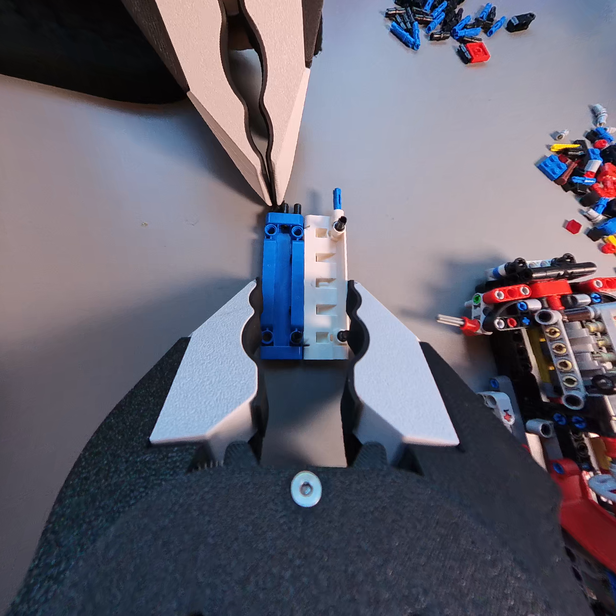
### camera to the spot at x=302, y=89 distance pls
12.7 cm

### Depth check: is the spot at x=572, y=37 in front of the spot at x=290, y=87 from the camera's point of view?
no

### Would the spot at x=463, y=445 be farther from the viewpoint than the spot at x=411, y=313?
no

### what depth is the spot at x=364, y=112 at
19.4 cm

